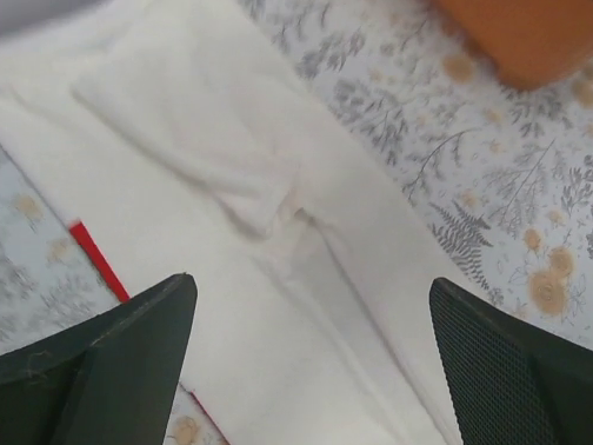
the spot at column 385, row 196 depth value - 438 mm
Euclidean distance the spot at column 385, row 196 to the spot at column 91, row 134 - 264 mm
the spot at column 577, row 21 depth estimate - 427 mm
true distance the spot at column 139, row 329 to the spot at column 577, row 21 - 491 mm
